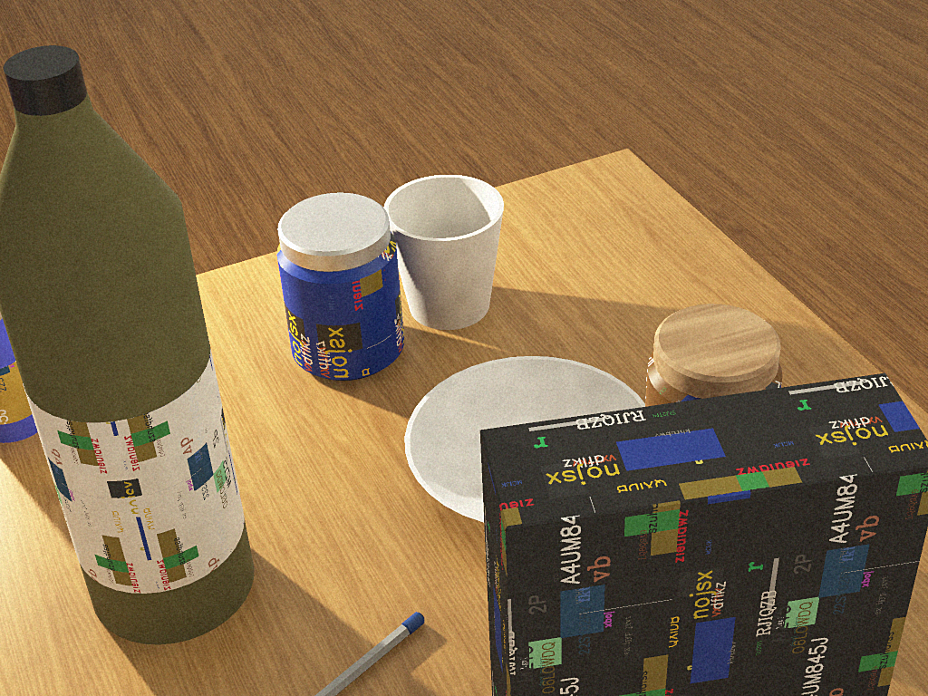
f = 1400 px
In terms of depth, which comes first from the camera: the jar near (341, 285) or the bottle near (117, 362)?
bottle
What distance separates the jar near (341, 285) from the bottle near (117, 362), in inches? No need to be exact.
9
Distance from the spot at pixel (596, 578) to the cup near (449, 265), in inches? No need to be exact.
15
I'm wondering how far the spot at pixel (483, 680) is from the spot at pixel (62, 177). Use inches. No need to be exact.
13
I want to know how far the spot at pixel (197, 192) is from the spot at pixel (111, 33). Use inches. No need to be exact.
29
By how much does the camera's distance to the cup near (449, 265) exceed its distance to the spot at pixel (62, 177), in inches? No need to be exact.
12
